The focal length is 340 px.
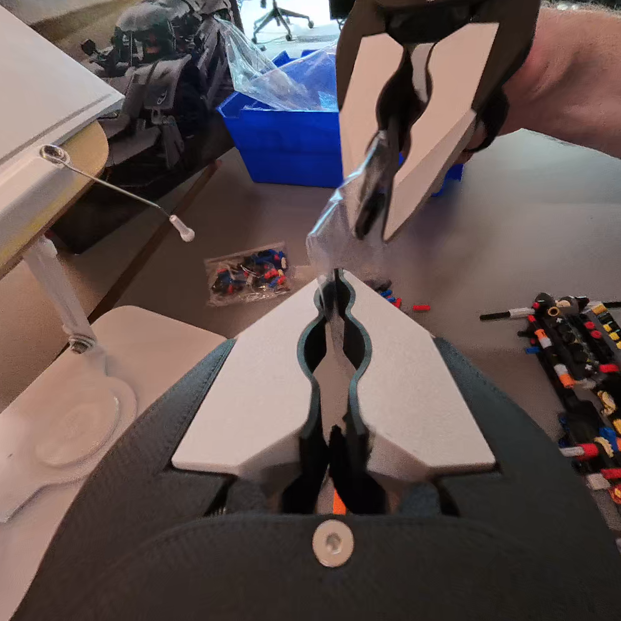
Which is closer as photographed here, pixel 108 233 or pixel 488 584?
pixel 488 584

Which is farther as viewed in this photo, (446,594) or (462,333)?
(462,333)

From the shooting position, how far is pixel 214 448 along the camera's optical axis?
0.068 m

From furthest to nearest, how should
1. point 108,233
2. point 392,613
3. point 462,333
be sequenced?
point 108,233
point 462,333
point 392,613

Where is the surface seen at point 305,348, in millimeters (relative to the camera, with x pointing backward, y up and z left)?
(-96, -11, 1)

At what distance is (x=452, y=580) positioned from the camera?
0.144 ft

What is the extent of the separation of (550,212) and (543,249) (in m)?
0.065

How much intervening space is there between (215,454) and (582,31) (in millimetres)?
307

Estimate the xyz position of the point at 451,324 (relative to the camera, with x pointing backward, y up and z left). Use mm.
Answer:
(-292, -12, -128)

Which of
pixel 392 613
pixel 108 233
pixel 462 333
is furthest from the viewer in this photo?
pixel 108 233

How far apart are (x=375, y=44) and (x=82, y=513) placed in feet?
0.683

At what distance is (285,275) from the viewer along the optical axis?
0.365m

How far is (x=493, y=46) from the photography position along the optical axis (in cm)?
13.7

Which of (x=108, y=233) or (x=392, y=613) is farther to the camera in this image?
(x=108, y=233)

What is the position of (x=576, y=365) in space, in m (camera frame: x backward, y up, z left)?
(-0.218, -0.038, -0.185)

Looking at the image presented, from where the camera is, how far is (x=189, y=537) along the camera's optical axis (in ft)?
0.169

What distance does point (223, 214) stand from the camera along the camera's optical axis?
454mm

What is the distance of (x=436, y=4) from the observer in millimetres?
150

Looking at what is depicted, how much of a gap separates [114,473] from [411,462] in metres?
0.055

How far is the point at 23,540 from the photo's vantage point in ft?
0.795

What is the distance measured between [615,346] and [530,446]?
0.235 meters

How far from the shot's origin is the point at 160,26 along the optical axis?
0.420 m

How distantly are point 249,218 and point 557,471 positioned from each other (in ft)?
1.402
